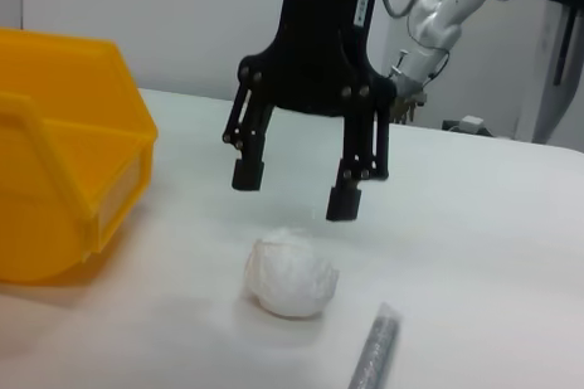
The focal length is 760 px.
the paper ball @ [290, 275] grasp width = 5.1 centimetres
